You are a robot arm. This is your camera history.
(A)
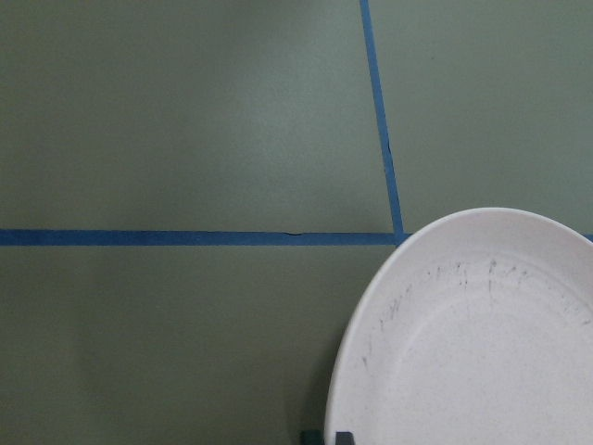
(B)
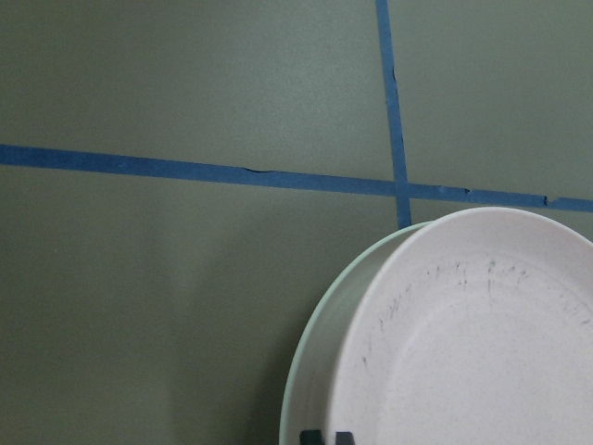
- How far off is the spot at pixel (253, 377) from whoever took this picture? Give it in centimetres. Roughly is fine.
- 22 cm
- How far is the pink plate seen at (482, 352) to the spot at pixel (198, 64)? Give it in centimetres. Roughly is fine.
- 22 cm
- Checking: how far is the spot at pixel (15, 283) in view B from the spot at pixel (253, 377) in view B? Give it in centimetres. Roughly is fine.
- 12 cm
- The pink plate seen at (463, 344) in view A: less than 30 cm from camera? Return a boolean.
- True
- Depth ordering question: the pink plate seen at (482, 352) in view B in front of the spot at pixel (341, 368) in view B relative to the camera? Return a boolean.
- False
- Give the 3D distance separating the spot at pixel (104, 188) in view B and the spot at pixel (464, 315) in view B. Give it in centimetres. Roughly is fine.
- 20 cm
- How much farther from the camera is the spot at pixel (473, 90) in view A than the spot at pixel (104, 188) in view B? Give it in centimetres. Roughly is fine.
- 24 cm
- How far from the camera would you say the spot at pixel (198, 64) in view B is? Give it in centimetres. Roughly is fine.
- 25 cm
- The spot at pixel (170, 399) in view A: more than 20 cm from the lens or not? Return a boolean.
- True
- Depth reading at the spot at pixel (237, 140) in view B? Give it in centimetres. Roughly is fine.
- 24 cm
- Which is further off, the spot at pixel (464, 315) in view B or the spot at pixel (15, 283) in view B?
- The spot at pixel (464, 315) in view B
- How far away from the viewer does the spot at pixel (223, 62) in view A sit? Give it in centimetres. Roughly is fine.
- 35 cm
